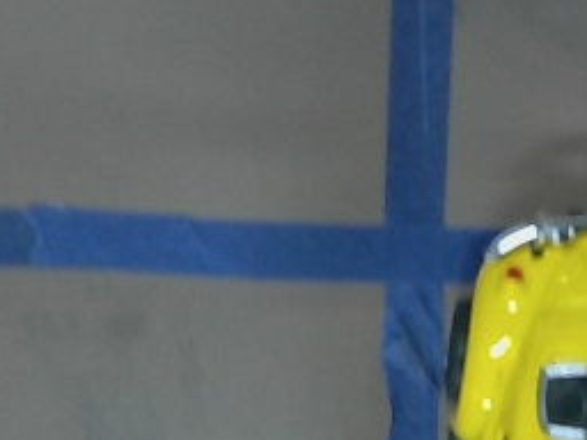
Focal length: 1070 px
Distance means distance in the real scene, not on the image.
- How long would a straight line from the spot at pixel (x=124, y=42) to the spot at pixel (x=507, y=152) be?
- 0.064m.
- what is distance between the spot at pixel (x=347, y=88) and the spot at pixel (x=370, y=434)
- 0.060m.
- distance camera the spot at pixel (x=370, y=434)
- 0.186m.
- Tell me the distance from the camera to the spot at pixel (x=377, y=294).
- 0.181m.
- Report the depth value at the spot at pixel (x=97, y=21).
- 0.175m.
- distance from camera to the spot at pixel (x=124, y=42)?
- 0.176m.
